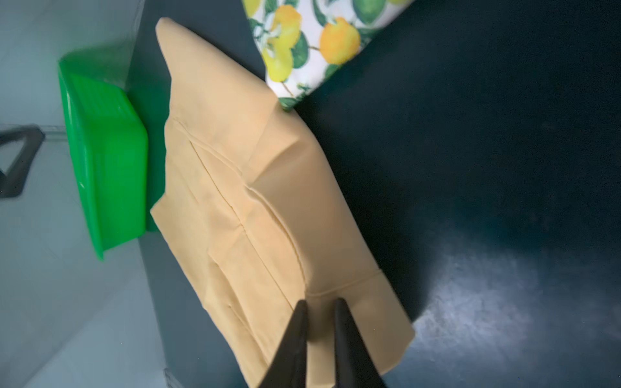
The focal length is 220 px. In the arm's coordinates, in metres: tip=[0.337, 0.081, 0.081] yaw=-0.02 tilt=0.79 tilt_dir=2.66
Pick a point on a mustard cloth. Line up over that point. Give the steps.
Mustard cloth: pixel (253, 217)
Spot straight below the gripper: (343, 290)
Offset right in the image: about -0.135 m
Offset up in the image: about 0.004 m
Image right, in the arm's axes = (cos(yaw), sin(yaw)) = (cos(-0.02), sin(-0.02)) = (1.000, -0.020)
Image up, in the arm's axes = (-sin(yaw), cos(yaw)) = (0.020, 1.000)
Move = offset right * image right + offset up * image up = -0.135 * (1.000, -0.020) + 0.004 * (0.020, 1.000) = (-0.135, 0.007) m
Target = tip + move = (0.337, 0.081) + (-0.135, 0.007) = (0.202, 0.088) m
Distance to move = sqrt((-0.135)^2 + 0.007^2) = 0.135 m
Lined up before moving (within 0.02 m)? 0.135 >= 0.02, so no
